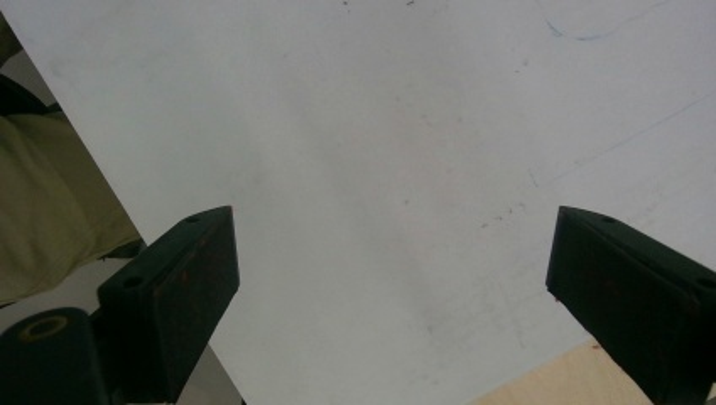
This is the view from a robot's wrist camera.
How far is the white sheet located at [353, 152] from me, looking through this camera?
9.5 inches.
The spot at pixel [561, 329] is it farther from camera than the spot at pixel [53, 286]?
No.
What's the distance from my viewpoint to the spot at pixel [580, 336]?
10.6 inches.
From the camera, how far is the spot at pixel [228, 162]?
9.4 inches.
Give the depth of the spot at pixel [441, 235] relative to the camera.
9.9 inches.
The spot at pixel [694, 117] — depth?
10.0 inches.
Range to the spot at pixel [439, 367]?
10.4 inches.
